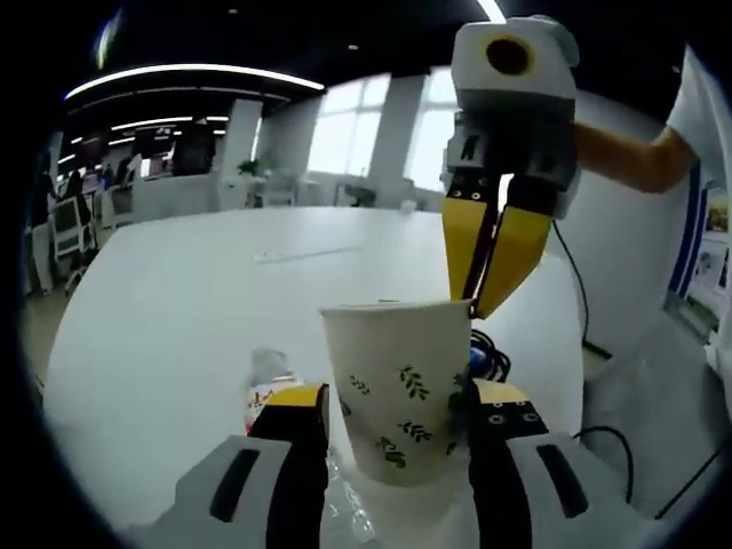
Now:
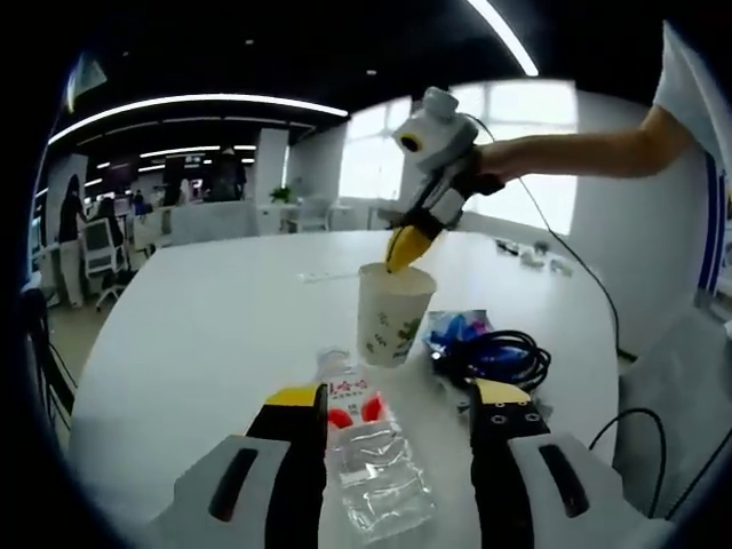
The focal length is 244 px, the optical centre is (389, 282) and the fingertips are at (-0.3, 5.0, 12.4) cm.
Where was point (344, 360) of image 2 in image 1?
[280, 361]
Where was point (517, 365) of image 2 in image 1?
[476, 368]
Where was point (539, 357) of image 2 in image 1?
[497, 360]
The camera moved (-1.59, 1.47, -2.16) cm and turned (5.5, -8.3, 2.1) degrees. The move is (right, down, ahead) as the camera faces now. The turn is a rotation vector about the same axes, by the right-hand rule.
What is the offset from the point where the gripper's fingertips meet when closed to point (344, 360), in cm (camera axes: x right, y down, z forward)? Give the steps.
In image 1: (280, 361)
Lens distortion: too large to triangulate
Estimated depth ≈ 19.9 cm
Right of the camera ≈ -3.9 cm
Down from the camera ≈ 6.7 cm
From the fingertips = (right, down, depth) - fingertips = (-3.9, 6.7, 19.9) - (-0.3, 5.0, 12.4) = (-3.6, 1.7, 7.5) cm
Between the fingers? no
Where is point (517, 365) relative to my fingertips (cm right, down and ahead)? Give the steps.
In image 1: (476, 368)
Lens distortion: too large to triangulate
Estimated depth ≈ 21.2 cm
Right of the camera ≈ 12.9 cm
Down from the camera ≈ 8.4 cm
From the fingertips = (right, down, depth) - fingertips = (12.9, 8.4, 21.2) - (-0.3, 5.0, 12.4) = (13.2, 3.4, 8.8) cm
Between the fingers? no
